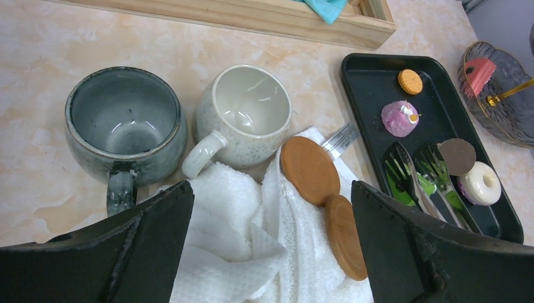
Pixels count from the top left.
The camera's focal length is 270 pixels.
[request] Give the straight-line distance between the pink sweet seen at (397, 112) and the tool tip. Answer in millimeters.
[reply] Close to 327 millimeters.
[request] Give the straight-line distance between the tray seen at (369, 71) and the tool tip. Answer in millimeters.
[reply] Close to 383 millimeters.
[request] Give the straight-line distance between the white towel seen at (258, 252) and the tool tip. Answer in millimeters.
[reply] Close to 90 millimeters.
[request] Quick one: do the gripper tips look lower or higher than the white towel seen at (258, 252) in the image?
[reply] The gripper tips are higher in the image.
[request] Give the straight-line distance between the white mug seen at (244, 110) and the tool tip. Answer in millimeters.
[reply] Close to 187 millimeters.
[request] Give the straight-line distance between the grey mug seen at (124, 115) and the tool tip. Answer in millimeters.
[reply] Close to 203 millimeters.
